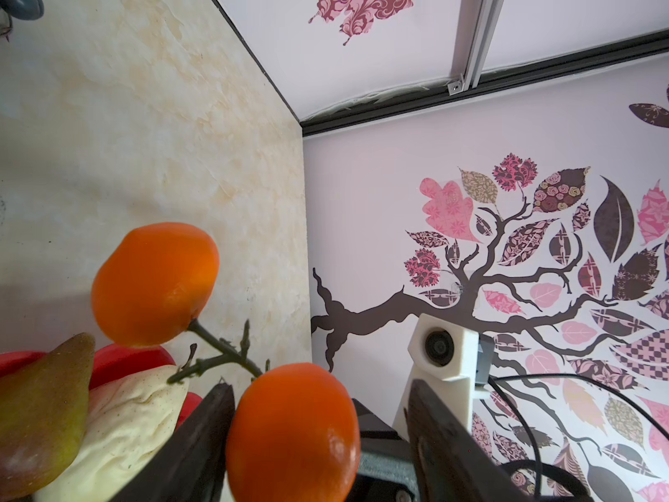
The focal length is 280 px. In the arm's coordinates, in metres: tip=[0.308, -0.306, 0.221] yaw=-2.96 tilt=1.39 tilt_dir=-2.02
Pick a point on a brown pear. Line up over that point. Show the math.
Brown pear: at (8, 443)
Where the gripper would land: (39, 395)
Gap right in the image ≈ -0.007 m
Gap up in the image ≈ -0.016 m
Image right, in the arm's axes = (cos(yaw), sin(yaw)) = (cos(-2.96), sin(-2.96)) = (-0.984, -0.181)
Image up, in the arm's axes = (-sin(yaw), cos(yaw)) = (0.181, -0.984)
Move = gap right × image right + gap up × image up = -0.007 × (-0.984, -0.181) + (-0.016) × (0.181, -0.984) = (0.004, 0.017) m
New position = tip + move = (0.308, -0.306) + (0.004, 0.017) = (0.312, -0.289) m
Distance to move = √(0.004² + 0.017²) = 0.017 m
Already lined up (within 0.02 m)? 0.017 < 0.02, so yes
